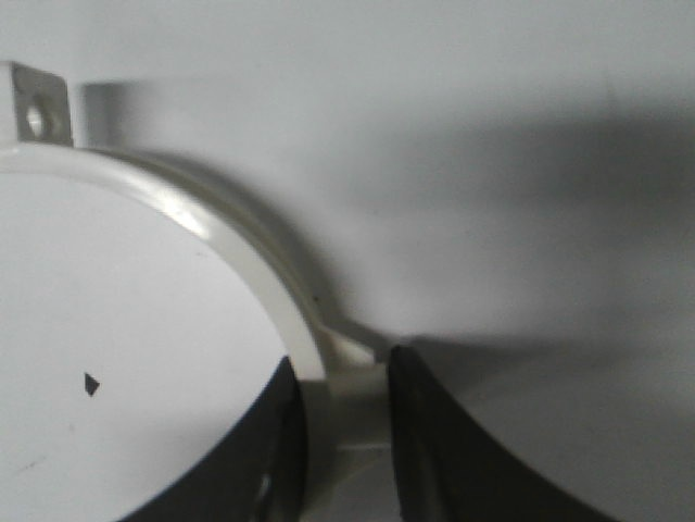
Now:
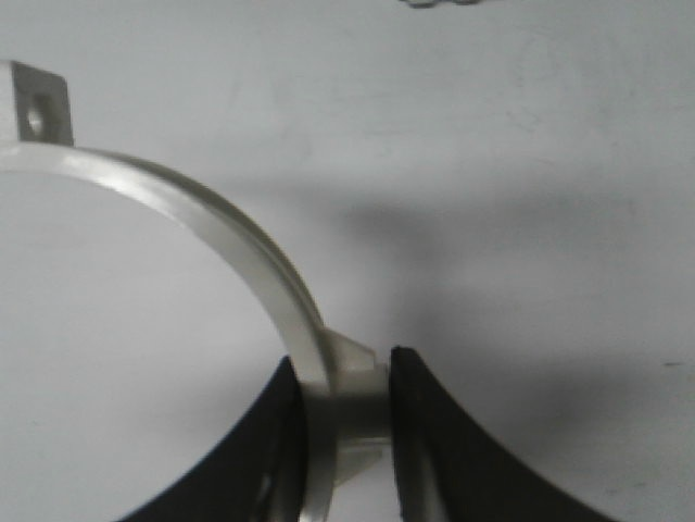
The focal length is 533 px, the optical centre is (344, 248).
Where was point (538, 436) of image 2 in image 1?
out of view
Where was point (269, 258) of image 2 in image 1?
moved
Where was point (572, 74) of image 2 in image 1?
out of view
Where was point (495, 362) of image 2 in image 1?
out of view
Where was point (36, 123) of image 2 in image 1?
moved
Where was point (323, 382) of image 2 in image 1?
moved
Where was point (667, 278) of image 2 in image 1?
out of view
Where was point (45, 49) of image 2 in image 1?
out of view
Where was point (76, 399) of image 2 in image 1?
out of view
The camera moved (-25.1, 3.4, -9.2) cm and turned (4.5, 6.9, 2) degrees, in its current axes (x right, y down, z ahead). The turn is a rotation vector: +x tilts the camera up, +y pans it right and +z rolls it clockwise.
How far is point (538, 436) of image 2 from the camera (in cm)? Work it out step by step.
Same point in image 1: out of view, so can't triangulate
Estimated depth ~ 21.2 cm
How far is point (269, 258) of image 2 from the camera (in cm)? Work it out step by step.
Same point in image 1: it moved, so can't triangulate
Estimated depth ~ 10.9 cm
